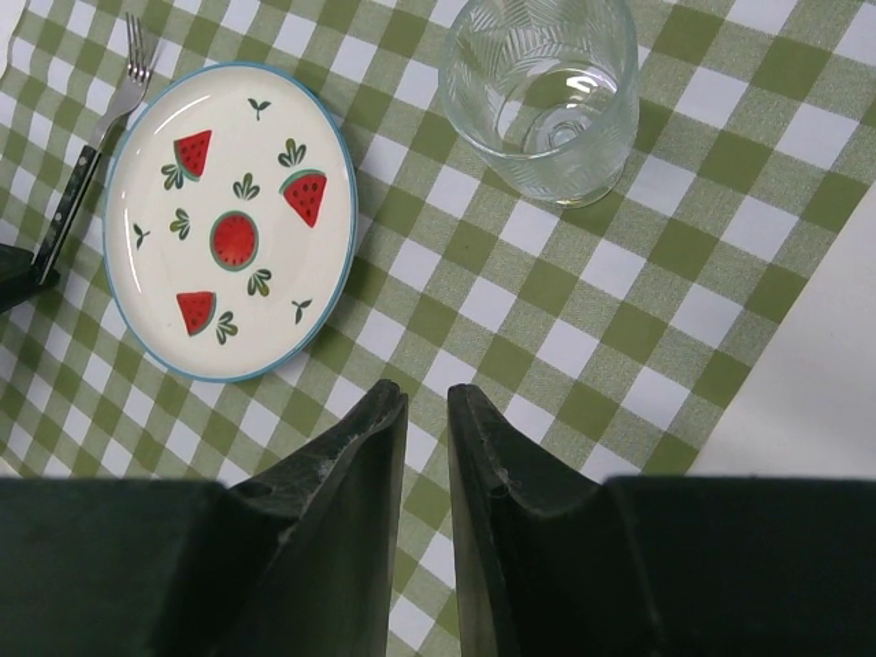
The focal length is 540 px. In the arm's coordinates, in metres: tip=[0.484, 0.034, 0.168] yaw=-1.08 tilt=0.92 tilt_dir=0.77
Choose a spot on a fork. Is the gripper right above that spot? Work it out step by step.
Fork: at (129, 95)
Where the gripper would land: (527, 358)
Error right in the picture ~ -0.298 m
Error up in the picture ~ 0.189 m
Picture right, in the arm's axes = (cos(yaw), sin(yaw)) = (cos(-1.08), sin(-1.08)) = (0.471, -0.882)
Picture up, in the arm's axes = (-sin(yaw), cos(yaw)) = (0.882, 0.471)
Move = error right * picture right + error up * picture up = -0.298 * (0.471, -0.882) + 0.189 * (0.882, 0.471) = (0.026, 0.352) m
New position = tip + move = (0.484, 0.034) + (0.026, 0.352) = (0.510, 0.386) m
Distance to move = sqrt(0.026**2 + 0.352**2) = 0.353 m
Lined up (within 0.02 m)? 0.353 >= 0.02, so no
